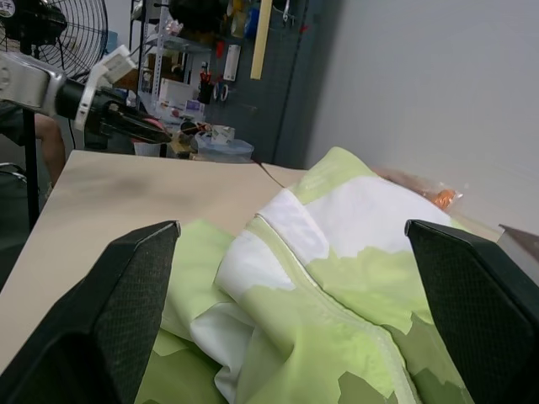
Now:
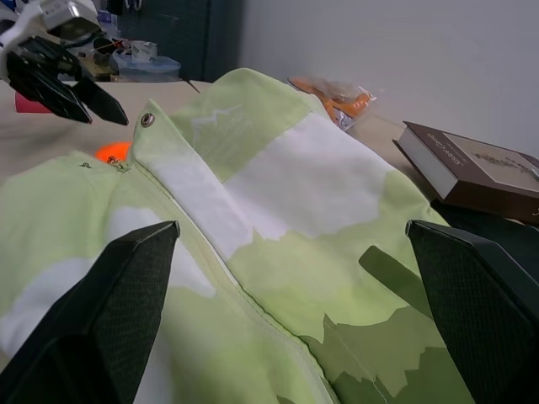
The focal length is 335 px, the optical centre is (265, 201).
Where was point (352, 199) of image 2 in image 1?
hidden
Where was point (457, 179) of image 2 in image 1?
out of view
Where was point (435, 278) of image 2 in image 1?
on the gripper
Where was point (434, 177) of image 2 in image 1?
out of view
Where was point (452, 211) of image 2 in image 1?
out of view
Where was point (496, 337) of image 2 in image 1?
on the gripper
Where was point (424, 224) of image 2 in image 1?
on the gripper
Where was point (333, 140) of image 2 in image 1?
hidden
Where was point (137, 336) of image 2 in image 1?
on the gripper
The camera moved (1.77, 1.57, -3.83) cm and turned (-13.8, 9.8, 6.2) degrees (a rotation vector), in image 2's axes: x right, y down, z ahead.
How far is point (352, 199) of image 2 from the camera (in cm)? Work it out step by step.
Match in image 1: hidden, so can't triangulate
Depth: about 28.1 cm
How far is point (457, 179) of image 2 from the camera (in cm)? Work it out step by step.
Match in image 1: out of view, so can't triangulate
Depth: about 41.0 cm
